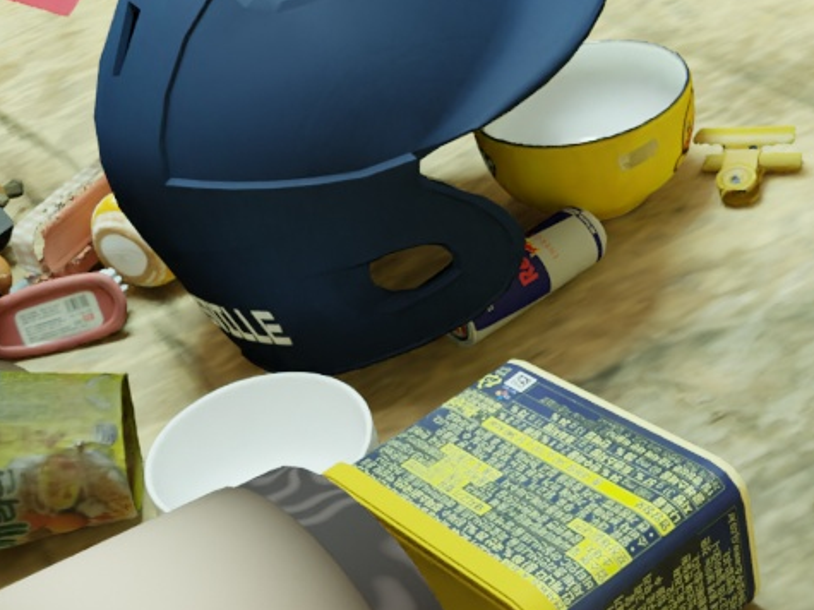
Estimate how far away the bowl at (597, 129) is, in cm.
85.0
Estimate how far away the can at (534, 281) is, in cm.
79.4
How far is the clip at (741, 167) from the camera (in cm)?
82.6
